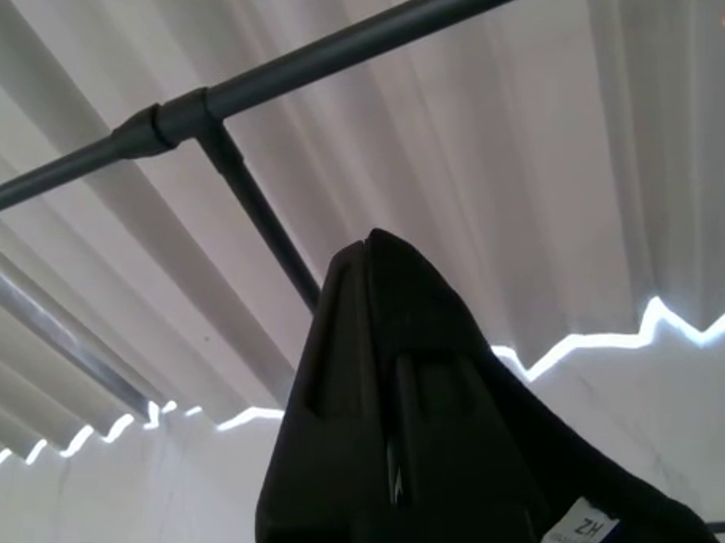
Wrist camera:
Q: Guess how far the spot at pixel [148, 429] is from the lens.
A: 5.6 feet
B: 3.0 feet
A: A
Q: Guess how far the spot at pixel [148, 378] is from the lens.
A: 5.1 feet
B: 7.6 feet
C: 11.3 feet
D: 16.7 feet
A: A
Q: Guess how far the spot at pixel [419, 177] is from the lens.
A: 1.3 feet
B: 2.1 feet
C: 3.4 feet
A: C
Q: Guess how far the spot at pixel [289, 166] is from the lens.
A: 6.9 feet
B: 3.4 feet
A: B
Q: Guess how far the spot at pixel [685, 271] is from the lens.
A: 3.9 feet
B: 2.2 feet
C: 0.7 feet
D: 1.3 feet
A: A
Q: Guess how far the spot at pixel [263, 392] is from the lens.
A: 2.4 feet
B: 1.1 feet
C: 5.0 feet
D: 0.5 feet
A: C
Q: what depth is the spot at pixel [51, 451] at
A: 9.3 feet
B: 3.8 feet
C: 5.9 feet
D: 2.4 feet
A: C
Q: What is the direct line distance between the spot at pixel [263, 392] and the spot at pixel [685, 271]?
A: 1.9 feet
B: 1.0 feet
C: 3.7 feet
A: C
